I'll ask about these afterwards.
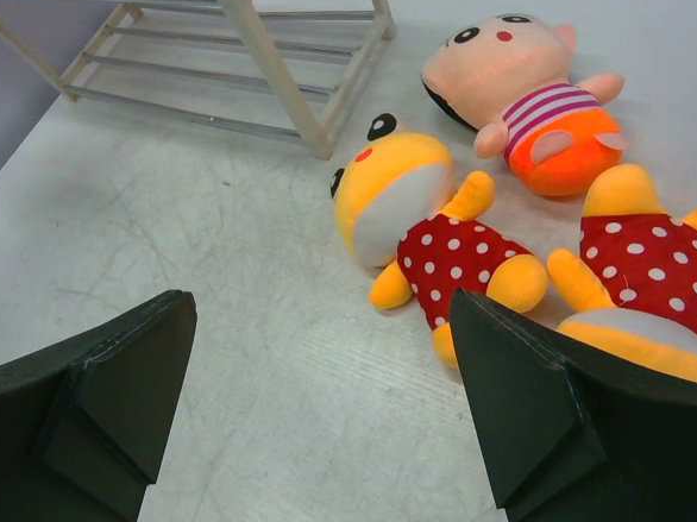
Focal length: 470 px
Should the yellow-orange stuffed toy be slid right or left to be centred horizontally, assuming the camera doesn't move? Left.
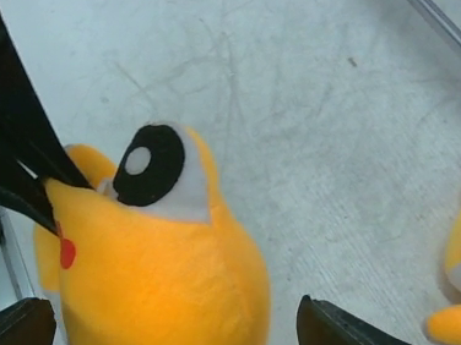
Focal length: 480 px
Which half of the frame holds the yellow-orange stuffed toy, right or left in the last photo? Left.
